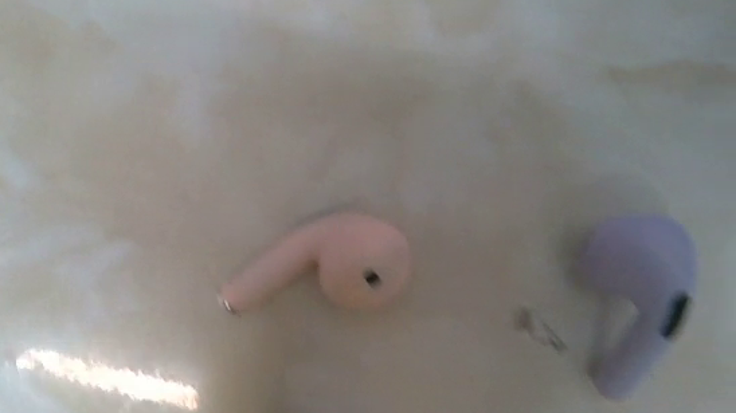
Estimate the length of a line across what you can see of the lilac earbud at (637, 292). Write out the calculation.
True span: about 2.9 cm
Edge pixels: (637, 216), (637, 385)
Span in the image = 385 - 216 = 169 px
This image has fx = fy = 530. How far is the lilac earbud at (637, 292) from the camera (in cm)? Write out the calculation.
Depth = focal length * true span / span in the image = 530 * 2.9 / 169 = 9.1 cm
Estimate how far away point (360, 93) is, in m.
0.087
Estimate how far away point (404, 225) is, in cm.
9.2
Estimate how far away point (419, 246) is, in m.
0.092
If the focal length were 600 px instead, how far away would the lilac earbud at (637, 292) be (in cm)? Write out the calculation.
Depth = focal length * true span / span in the image = 600 * 2.9 / 169 = 10.3 cm
